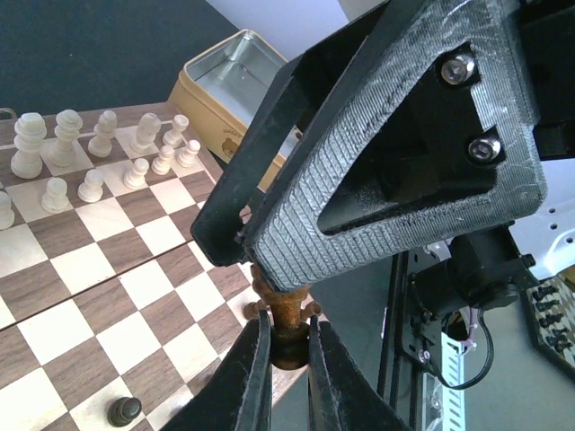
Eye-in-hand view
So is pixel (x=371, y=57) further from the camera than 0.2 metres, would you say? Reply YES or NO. NO
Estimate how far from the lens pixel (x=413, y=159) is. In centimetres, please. 10.9
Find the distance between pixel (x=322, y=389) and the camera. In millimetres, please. 59
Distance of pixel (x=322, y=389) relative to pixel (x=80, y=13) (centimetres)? 47.9
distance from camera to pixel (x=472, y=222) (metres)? 0.087
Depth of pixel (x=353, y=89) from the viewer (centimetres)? 7.4
